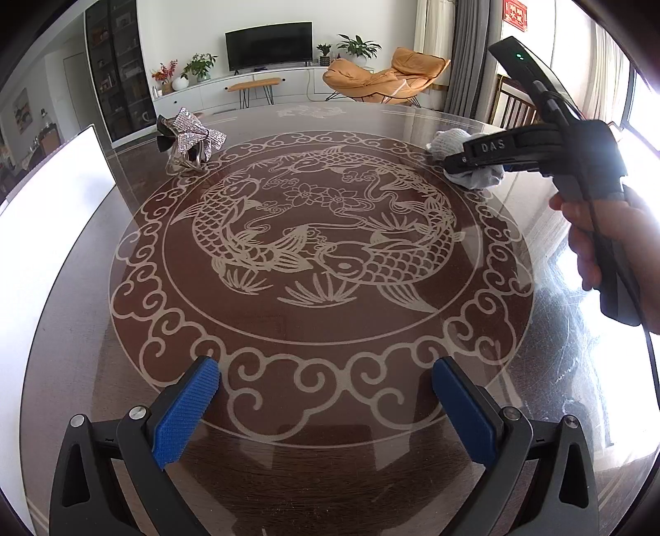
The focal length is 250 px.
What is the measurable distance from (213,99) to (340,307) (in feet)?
9.519

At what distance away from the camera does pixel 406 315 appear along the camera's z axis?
13.0 centimetres

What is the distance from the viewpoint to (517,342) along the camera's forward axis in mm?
117

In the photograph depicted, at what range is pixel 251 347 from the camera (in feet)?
0.392

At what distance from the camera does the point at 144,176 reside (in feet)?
0.798

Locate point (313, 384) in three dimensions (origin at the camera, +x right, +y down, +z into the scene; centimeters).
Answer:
(-0.5, 4.5, 10.9)

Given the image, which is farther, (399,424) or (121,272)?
(121,272)

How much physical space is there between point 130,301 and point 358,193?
0.189 metres

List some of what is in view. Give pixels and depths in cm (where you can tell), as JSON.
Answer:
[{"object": "white container", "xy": [62, 181]}, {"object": "round glass table", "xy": [330, 321]}, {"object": "silver sequin bow hair clip", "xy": [194, 136], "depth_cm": 19.6}]

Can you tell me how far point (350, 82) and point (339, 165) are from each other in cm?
160.2

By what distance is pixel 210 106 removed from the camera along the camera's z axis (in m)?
1.994

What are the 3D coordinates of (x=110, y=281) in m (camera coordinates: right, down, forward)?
(-0.163, -0.003, 0.145)

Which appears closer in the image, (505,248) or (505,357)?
(505,357)

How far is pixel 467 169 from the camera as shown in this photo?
0.188 meters

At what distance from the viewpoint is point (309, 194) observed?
7.64 inches

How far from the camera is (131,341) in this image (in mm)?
118

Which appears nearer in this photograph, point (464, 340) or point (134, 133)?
point (464, 340)

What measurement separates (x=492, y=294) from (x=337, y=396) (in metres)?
0.115
